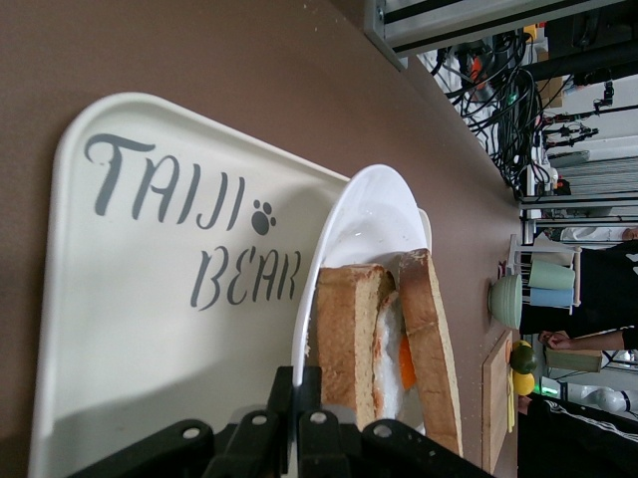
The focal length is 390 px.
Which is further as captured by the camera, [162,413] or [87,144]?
[162,413]

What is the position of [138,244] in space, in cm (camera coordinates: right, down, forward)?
(-7.4, 0.0, 15.5)

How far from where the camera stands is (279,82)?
9.23 inches

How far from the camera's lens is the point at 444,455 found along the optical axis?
3.89 inches

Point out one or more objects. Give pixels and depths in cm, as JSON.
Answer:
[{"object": "egg", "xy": [390, 343], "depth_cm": 22.6}]

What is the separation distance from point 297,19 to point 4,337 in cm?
23.4

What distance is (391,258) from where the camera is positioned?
0.913 feet

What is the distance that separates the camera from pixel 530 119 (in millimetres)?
1040

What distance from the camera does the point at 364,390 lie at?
180mm

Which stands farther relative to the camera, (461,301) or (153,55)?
(461,301)

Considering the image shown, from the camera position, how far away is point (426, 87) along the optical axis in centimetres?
47.6

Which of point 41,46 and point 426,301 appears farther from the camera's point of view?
point 426,301

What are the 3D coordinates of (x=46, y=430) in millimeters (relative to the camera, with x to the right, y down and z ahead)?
(-91, 62, 126)

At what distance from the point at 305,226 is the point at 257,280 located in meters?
0.056

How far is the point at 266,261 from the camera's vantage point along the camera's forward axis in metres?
0.220

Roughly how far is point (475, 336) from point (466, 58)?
482 millimetres

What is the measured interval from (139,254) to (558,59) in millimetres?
1027

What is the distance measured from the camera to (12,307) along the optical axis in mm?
121
